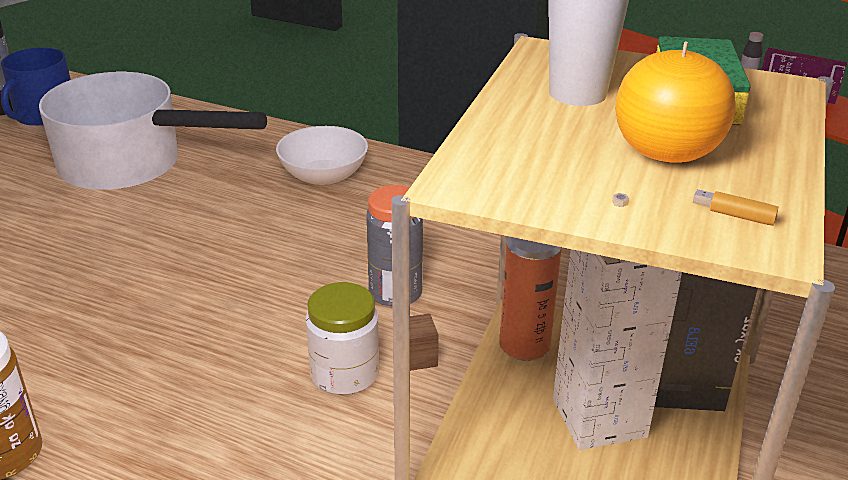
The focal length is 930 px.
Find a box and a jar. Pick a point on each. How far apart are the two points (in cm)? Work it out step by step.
Box: at (612, 347), depth: about 77.9 cm
Jar: at (342, 338), depth: about 87.0 cm
Gap in the image plane: about 23.5 cm
Depth gap = 87.0 - 77.9 = 9.1 cm
Distance = sqrt(gap in the image plane^2 + depth gap^2) = sqrt(23.5^2 + 9.1^2) = 25.2 cm
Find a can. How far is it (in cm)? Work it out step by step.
Pixel: (528, 298)
Opposite edges: (502, 296), (555, 302)
Size in the image = sqrt((555 - 502)^2 + (302 - 296)^2) = 53 px
True size: about 5.2 cm
Distance = focal length * true size / size in the image = 930 * 5.2 / 53 = 91.2 cm
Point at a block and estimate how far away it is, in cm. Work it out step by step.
Pixel: (423, 342)
Opposite edges: (424, 314), (424, 368)
Size in the image = 368 - 314 = 54 px
True size: about 5.5 cm
Distance = focal length * true size / size in the image = 930 * 5.5 / 54 = 94.7 cm
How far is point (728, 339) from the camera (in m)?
0.837
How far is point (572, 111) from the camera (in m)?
0.732
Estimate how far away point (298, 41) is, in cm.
396.7
